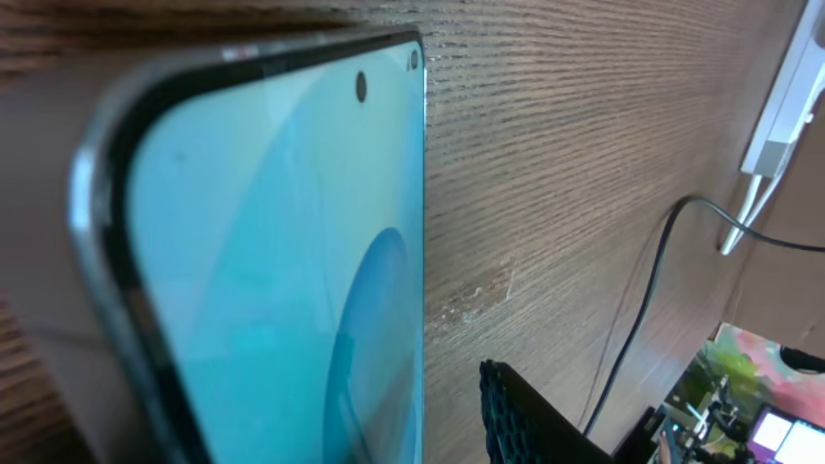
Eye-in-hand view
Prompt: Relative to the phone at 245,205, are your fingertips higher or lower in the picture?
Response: In the picture, the fingertips appear lower than the phone at 245,205.

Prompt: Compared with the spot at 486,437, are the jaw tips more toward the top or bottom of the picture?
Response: The jaw tips are nearer the top of the picture than the spot at 486,437.

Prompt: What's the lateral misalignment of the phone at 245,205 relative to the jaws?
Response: For the phone at 245,205: 21 millimetres to the left.

